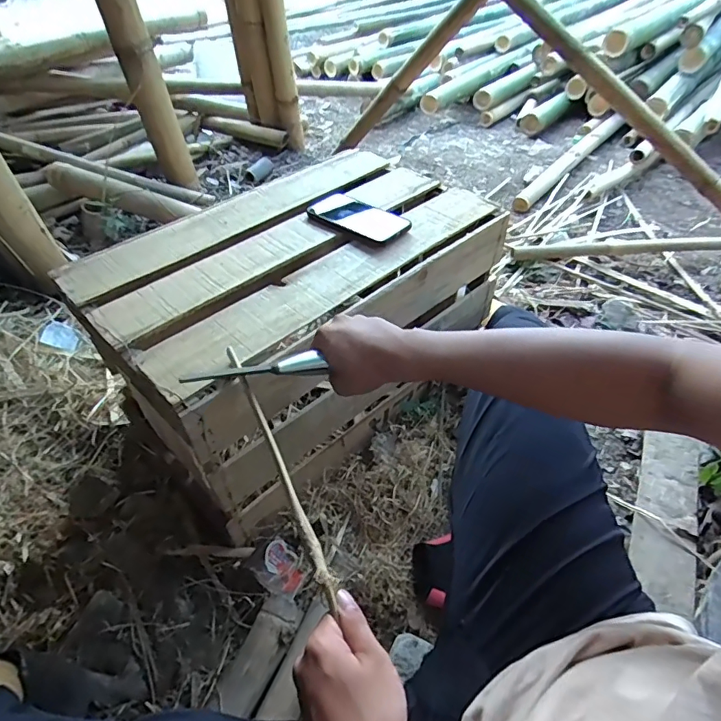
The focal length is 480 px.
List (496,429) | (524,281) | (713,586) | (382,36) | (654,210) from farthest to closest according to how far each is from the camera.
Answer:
(382,36) > (654,210) > (524,281) > (713,586) > (496,429)

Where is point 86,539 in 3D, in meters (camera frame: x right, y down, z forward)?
(-0.433, 0.282, 0.760)

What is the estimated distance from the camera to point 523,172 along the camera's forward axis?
167.0cm

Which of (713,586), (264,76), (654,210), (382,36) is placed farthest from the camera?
(382,36)

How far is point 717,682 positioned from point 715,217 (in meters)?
1.485

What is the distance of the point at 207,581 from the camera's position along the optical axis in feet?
2.372

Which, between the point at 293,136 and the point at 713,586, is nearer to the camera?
the point at 713,586

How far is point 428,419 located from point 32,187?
1311mm

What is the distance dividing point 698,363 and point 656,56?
200.7 cm

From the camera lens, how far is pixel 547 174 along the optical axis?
5.315 feet

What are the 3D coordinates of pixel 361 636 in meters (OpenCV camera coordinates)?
(0.001, 0.203, 0.354)

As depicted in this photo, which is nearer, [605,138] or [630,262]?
[630,262]

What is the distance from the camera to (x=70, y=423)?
91.2 cm

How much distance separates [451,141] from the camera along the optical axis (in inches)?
76.27

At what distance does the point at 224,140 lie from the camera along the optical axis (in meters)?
1.877

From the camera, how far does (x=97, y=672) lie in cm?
63.7

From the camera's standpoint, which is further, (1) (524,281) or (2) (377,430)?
(1) (524,281)

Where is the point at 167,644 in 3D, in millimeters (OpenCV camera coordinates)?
(-270, 396, 672)

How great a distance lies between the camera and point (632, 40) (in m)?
1.649

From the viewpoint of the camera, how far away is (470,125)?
204.8cm

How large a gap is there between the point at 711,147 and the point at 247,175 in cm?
160.9

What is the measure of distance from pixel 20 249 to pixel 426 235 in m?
0.967

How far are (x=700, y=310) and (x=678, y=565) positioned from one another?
25.86 inches
